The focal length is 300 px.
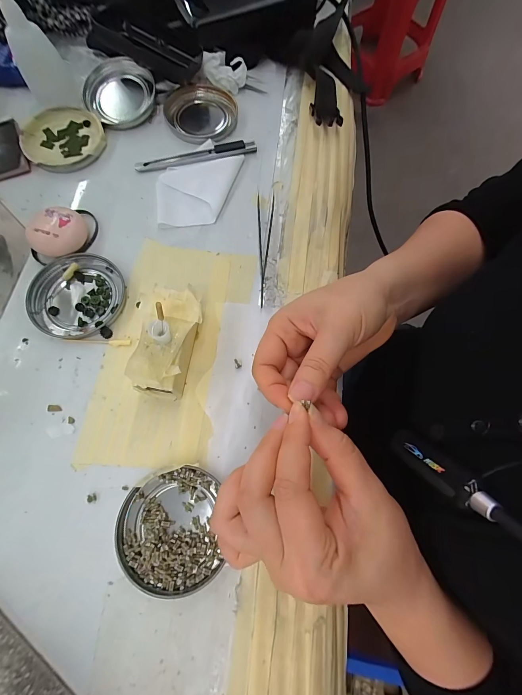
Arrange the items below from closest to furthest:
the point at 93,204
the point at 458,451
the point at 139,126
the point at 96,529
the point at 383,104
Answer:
1. the point at 458,451
2. the point at 96,529
3. the point at 93,204
4. the point at 139,126
5. the point at 383,104

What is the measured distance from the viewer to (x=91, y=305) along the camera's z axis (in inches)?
10.40

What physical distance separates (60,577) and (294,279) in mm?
287

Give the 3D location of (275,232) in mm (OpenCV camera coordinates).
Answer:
(14, -113, 299)

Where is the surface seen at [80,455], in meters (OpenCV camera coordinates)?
(-0.137, 0.082, 0.229)

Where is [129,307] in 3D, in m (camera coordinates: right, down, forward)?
(-0.117, -0.036, 0.268)

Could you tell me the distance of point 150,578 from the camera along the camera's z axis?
0.668 feet

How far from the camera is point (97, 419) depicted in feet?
0.78

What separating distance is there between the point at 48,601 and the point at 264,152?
42.9 centimetres

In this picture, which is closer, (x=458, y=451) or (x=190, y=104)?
(x=458, y=451)

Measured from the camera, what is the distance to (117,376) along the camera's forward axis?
24.9 cm

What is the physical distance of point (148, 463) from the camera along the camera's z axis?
0.23m

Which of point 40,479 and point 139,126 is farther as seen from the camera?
point 139,126

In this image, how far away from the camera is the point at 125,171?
1.023ft

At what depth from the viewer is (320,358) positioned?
18.4 cm

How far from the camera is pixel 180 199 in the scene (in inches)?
11.90

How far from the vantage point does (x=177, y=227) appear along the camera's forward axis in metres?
0.29

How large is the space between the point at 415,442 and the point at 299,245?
0.649 ft

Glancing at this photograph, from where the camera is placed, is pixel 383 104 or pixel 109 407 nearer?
pixel 109 407

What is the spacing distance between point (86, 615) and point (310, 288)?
0.967 ft

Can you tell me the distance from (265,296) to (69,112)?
29.5cm

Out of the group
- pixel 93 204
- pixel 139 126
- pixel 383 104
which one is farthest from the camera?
pixel 383 104

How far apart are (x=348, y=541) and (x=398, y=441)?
91 mm
